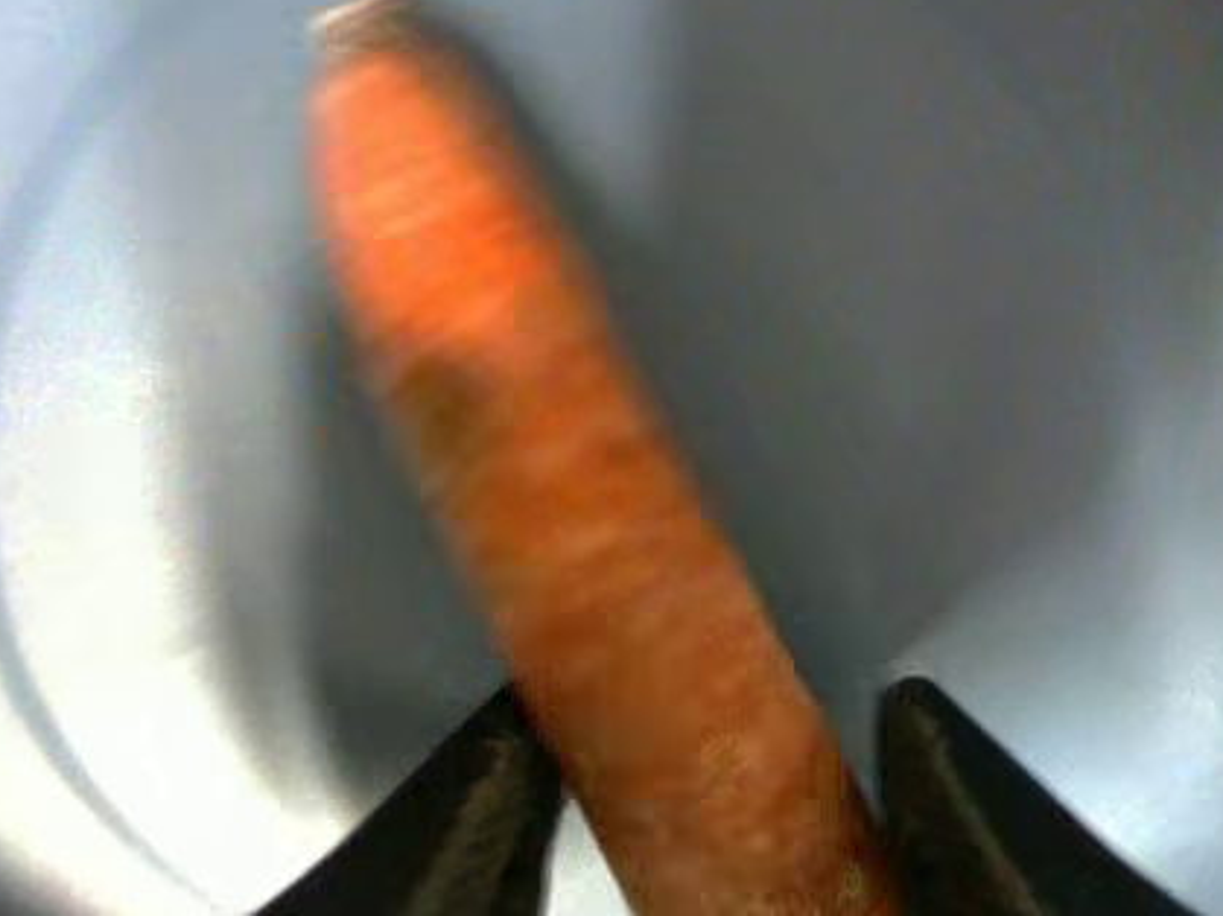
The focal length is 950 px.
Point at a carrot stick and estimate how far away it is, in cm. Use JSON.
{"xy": [678, 713], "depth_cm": 7.6}
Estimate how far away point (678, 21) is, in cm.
8.6
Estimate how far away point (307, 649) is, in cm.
8.9
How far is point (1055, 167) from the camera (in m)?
0.095
